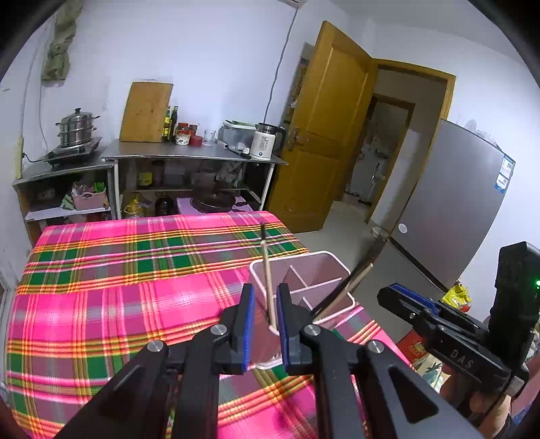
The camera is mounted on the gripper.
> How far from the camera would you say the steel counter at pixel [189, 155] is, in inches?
Roughly 41.5 inches
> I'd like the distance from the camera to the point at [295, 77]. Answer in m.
Roughly 1.436 metres
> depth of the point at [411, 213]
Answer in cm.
Roughly 93.9 centimetres
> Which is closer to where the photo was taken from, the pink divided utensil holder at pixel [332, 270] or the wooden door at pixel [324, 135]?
The pink divided utensil holder
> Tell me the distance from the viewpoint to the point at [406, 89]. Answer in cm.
Roughly 189.6 centimetres
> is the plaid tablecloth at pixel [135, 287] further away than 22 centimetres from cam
Yes
